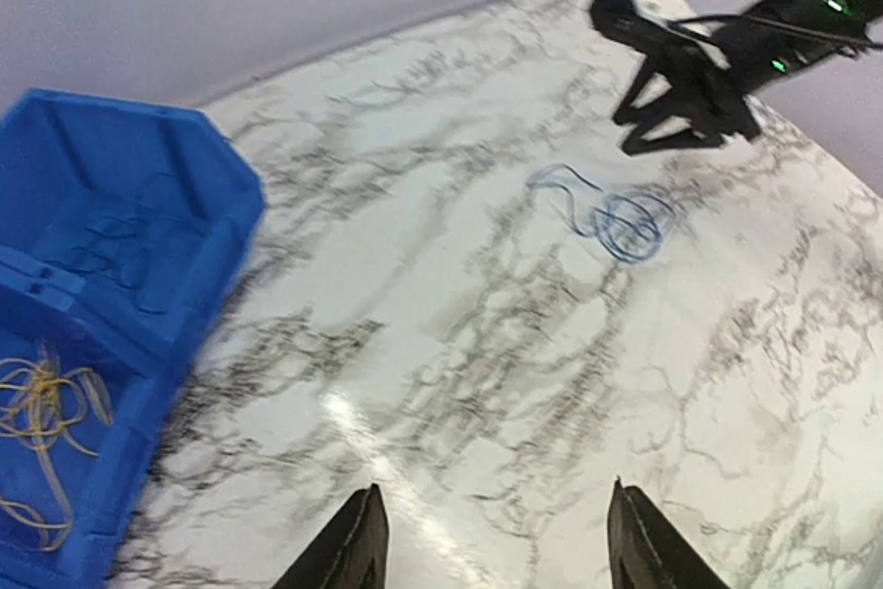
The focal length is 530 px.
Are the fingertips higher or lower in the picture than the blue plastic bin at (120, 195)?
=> lower
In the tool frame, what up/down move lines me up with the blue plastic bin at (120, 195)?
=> down 1.4in
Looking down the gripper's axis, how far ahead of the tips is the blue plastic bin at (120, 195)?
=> 11.9in
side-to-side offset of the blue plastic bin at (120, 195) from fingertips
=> left 13.0in
